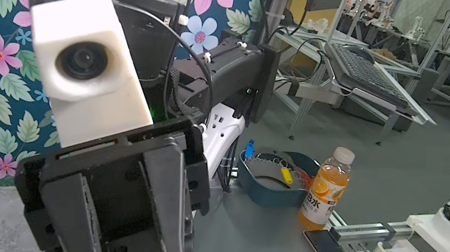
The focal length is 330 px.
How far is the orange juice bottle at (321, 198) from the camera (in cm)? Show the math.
True size ~ 20.3 cm
Opposite edges: (306, 227), (348, 149)
Size in pixels = sqrt((348 - 306)**2 + (227 - 149)**2) = 89 px
Depth = focal length * true size / size in pixels = 330 * 20.3 / 89 = 75.3 cm
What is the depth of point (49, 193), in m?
0.161
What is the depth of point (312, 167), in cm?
94.7
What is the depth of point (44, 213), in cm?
16.9
